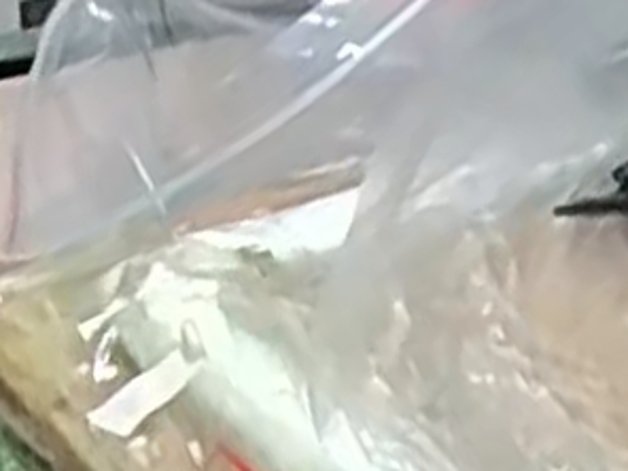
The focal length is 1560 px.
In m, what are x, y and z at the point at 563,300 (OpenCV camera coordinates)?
(0.060, 0.016, 0.381)

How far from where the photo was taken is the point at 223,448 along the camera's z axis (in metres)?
0.322

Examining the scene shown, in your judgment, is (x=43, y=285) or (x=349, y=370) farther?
(x=43, y=285)

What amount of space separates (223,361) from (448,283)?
0.053 meters

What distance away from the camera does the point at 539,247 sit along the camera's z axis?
40.1 cm

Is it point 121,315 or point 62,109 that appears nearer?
point 121,315

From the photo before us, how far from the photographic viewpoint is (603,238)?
16.15 inches

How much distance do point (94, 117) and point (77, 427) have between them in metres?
0.257

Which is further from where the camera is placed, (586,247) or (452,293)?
(586,247)

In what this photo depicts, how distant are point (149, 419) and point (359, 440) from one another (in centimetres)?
6.8

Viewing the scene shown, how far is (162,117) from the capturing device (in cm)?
59.5

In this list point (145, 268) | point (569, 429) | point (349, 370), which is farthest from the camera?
point (145, 268)

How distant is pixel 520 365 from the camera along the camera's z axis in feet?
1.112

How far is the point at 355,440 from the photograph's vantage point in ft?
0.922

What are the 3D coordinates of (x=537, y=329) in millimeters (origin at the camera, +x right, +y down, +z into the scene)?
(52, 22, 367)

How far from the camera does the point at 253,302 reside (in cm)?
36.6

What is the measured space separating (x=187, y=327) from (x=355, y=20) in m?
0.182

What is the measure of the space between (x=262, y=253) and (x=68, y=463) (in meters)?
0.076

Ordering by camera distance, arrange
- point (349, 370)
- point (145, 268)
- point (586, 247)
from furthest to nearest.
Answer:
point (586, 247) → point (145, 268) → point (349, 370)

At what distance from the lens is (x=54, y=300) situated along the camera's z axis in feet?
1.273

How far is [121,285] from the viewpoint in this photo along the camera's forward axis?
369mm

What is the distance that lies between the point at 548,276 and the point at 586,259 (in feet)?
0.044

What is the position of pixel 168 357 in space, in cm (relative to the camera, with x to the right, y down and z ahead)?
(-3.2, 2.7, 34.4)
